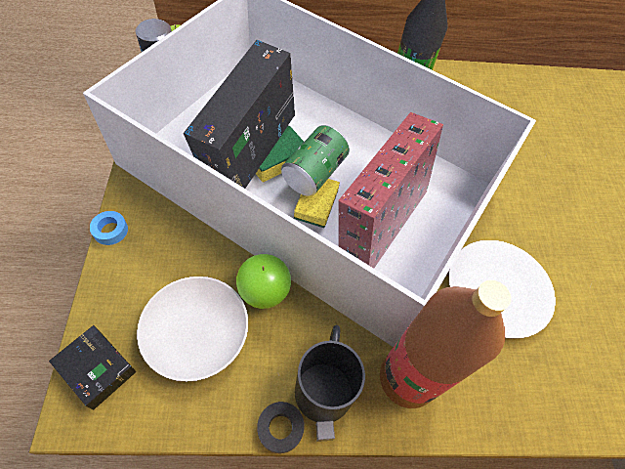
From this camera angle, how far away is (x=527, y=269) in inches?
30.55

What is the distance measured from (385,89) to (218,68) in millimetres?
351

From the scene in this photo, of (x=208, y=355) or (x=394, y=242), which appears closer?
(x=208, y=355)

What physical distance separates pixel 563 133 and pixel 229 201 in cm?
74.6

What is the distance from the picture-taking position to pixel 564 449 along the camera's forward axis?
0.642 metres

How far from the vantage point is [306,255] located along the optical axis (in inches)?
25.55

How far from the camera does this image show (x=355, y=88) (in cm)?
90.5

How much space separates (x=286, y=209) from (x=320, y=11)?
58.8cm

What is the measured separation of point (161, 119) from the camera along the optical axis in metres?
0.876

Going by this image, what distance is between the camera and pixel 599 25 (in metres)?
1.146

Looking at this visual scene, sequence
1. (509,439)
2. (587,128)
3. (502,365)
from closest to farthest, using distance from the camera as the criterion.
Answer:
(509,439)
(502,365)
(587,128)

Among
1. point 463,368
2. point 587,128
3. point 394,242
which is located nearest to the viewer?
point 463,368

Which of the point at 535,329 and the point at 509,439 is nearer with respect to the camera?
the point at 509,439

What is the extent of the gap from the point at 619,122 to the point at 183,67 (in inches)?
36.83

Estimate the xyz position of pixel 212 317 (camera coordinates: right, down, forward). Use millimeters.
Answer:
(-155, 128, 701)

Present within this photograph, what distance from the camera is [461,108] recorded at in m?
0.797

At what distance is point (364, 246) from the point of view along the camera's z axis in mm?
681

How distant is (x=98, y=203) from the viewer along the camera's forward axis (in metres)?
1.751

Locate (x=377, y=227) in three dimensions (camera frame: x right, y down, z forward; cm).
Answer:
(9.4, -1.1, 65.2)

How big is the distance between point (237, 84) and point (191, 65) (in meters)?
0.230

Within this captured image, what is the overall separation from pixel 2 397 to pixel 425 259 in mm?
1358

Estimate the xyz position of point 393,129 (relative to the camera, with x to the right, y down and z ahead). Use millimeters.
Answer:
(165, -215, 926)
